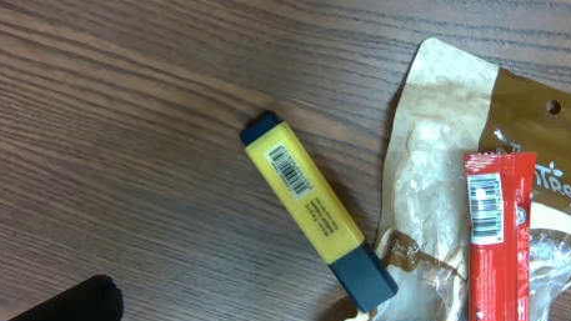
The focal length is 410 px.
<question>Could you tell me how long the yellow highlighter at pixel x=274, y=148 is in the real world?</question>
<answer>116 mm.</answer>
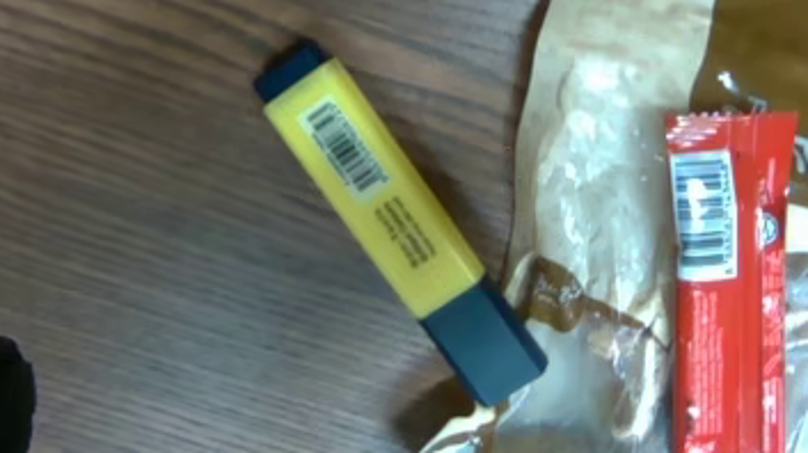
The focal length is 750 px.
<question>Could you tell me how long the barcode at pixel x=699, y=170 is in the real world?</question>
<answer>33 mm.</answer>
